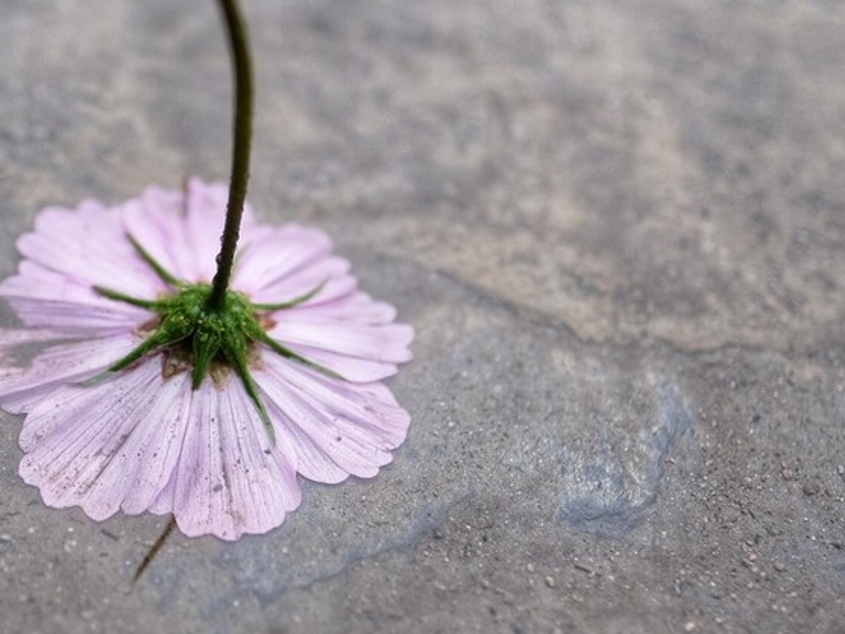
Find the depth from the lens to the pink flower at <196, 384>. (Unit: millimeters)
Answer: Close to 303 millimeters.
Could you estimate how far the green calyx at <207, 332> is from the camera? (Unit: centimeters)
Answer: It's roughly 30.4 centimeters from the lens.
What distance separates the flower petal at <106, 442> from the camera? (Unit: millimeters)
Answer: Looks like 297 millimeters.
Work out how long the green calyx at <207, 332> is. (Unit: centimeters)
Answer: I'd guess 4.1 centimeters.
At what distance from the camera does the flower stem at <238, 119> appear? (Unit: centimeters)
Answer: It's roughly 26.9 centimeters from the lens.
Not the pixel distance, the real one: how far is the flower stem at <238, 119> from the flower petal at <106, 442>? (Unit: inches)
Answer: Approximately 2.4 inches.
